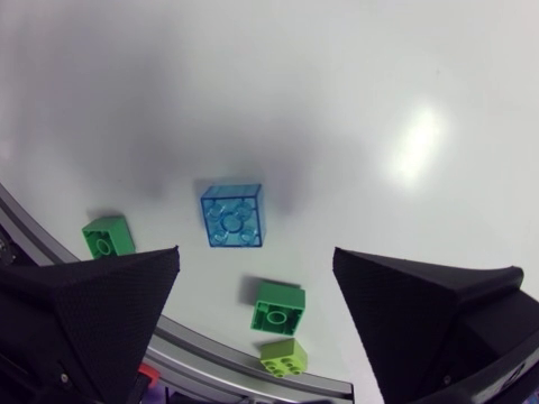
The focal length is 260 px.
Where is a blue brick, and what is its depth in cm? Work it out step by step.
Location: (236, 216)
Edge pixels: (202, 216), (260, 215)
Size in pixels = sqrt((260 - 202)**2 + (216 - 215)**2) = 58 px
Real size ~ 3.2 cm
Depth = focal length * real size / size in pixels = 260 * 3.2 / 58 = 14.3 cm
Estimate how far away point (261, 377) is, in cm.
19.2
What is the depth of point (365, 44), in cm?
11.3
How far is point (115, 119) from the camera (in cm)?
14.6
